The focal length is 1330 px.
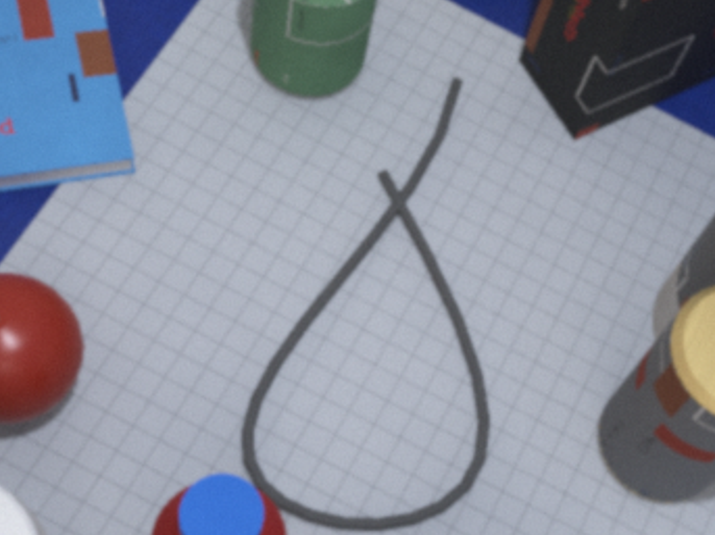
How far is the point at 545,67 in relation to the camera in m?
0.734

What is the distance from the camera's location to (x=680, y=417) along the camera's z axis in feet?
1.855

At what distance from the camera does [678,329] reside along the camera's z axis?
1.831 feet

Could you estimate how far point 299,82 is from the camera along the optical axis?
714mm

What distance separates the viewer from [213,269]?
2.229ft

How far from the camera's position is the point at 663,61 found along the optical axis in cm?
70.7

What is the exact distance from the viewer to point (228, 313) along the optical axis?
2.197ft

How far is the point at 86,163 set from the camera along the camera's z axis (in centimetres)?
68.1
